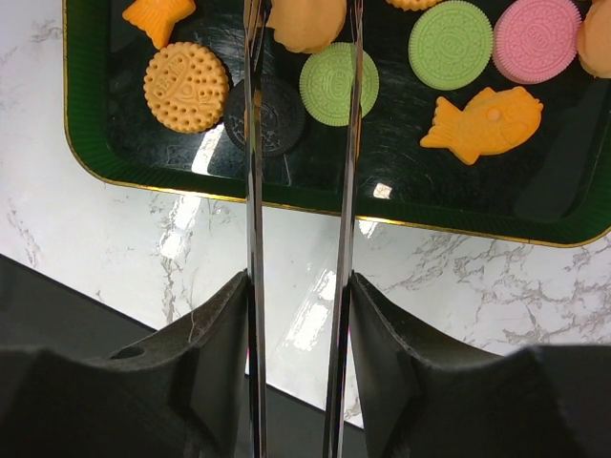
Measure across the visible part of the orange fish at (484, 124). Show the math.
True size ≈ 6.1 cm
Edges: (423, 137), (540, 113)
Size in pixels = √((540 − 423)² + (137 − 113)²) = 119 px
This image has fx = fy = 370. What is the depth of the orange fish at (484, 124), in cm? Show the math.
Distance = focal length × true size ÷ size in pixels = 370 × 6.1 ÷ 119 = 19.0 cm
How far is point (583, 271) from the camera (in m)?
0.23
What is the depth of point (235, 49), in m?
0.21
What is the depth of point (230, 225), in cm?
24.0
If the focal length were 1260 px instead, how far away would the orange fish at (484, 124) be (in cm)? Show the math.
Distance = focal length × true size ÷ size in pixels = 1260 × 6.1 ÷ 119 = 64.6 cm
